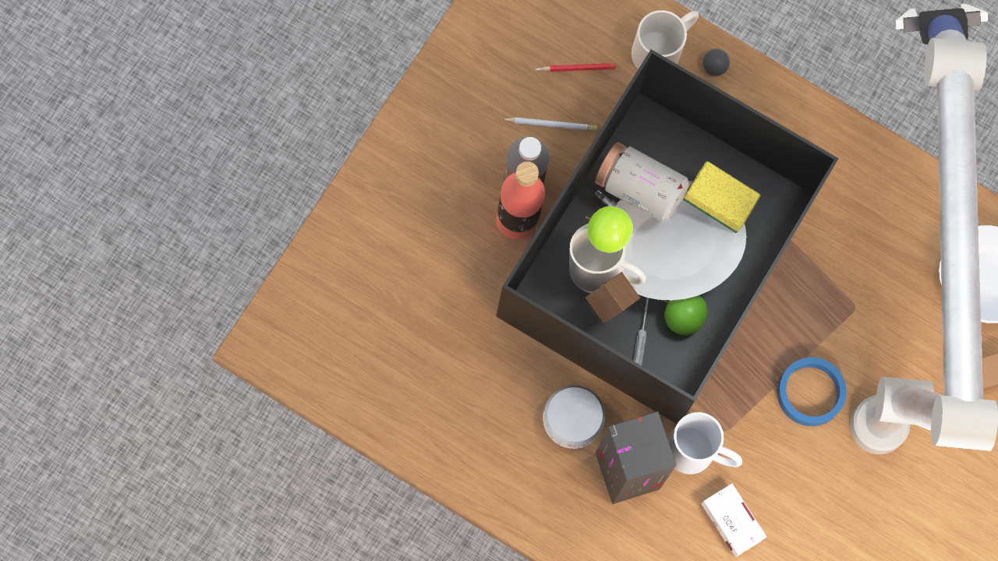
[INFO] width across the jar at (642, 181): 0.2ft
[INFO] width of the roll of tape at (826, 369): 0.3ft
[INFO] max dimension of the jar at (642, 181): 0.4ft
